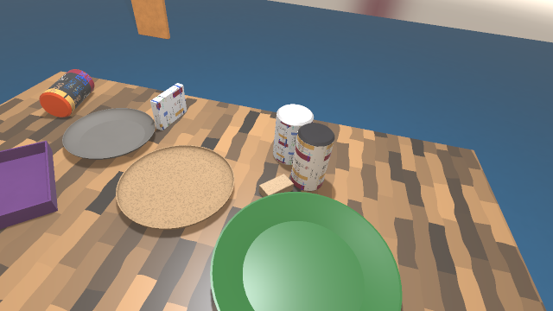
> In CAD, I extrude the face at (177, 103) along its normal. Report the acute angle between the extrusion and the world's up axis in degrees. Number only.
90
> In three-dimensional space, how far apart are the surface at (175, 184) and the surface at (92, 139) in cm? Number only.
23
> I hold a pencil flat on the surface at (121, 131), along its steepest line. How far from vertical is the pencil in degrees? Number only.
90
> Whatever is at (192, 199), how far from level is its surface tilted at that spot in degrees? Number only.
0
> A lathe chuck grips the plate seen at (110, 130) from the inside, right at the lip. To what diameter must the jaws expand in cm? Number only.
18
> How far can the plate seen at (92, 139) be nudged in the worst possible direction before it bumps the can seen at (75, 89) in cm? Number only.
4
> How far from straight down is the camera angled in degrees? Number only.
49
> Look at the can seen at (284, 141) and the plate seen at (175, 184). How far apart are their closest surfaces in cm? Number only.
10
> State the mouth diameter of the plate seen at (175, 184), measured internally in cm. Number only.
20
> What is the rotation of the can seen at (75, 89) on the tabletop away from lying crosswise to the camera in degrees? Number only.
90
